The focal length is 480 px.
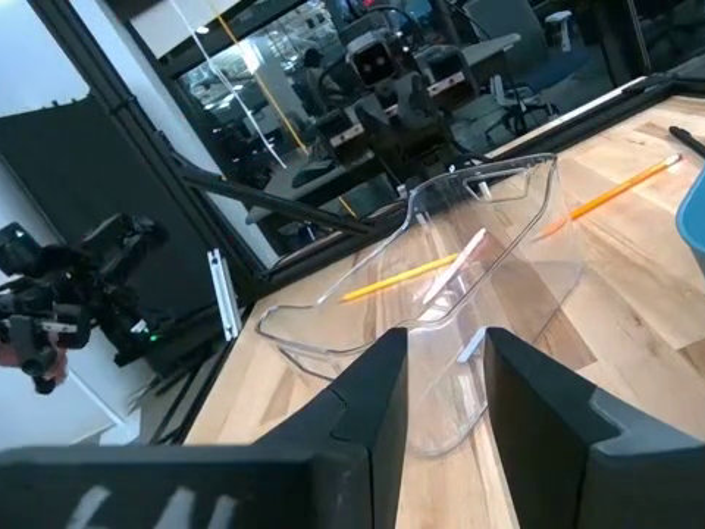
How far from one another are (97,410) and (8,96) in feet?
5.918

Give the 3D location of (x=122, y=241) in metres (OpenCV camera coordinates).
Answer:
(-0.400, -0.040, 0.887)

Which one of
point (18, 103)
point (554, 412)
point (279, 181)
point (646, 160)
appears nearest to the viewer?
point (554, 412)

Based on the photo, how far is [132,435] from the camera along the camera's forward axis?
2.783m

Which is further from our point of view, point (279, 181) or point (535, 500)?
point (279, 181)

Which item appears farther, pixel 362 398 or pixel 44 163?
pixel 44 163

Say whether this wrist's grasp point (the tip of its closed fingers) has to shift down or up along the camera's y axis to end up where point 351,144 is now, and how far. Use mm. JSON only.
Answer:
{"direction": "up", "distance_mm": 161}

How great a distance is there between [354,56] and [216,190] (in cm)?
31.8

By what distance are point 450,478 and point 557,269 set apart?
23.1 cm

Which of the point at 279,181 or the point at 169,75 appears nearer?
the point at 279,181

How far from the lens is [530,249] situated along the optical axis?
49.1 centimetres

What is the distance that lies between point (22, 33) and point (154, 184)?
2.836 meters

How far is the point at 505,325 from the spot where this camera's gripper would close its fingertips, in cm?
31.6

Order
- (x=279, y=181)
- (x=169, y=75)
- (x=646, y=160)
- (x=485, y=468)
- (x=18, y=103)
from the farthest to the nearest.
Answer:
(x=169, y=75)
(x=18, y=103)
(x=279, y=181)
(x=646, y=160)
(x=485, y=468)

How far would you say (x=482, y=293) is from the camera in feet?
1.533

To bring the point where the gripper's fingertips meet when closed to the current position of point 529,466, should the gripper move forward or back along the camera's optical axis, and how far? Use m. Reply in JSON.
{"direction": "back", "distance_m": 0.032}

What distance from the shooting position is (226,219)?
30.82 inches

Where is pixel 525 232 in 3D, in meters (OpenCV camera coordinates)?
(0.199, -0.036, 0.530)

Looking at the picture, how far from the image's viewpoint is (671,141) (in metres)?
0.533

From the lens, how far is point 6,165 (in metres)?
2.452

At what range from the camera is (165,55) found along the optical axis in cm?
327.4

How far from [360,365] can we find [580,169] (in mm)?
614

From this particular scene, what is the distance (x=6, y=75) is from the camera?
275.3 cm

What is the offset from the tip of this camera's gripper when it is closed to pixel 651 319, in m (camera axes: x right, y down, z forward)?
(0.191, 0.021, 0.212)

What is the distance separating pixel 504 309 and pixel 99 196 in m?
2.665

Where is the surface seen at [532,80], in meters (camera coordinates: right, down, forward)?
(1.261, -1.292, 3.211)

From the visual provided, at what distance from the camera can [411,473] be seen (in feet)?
1.039
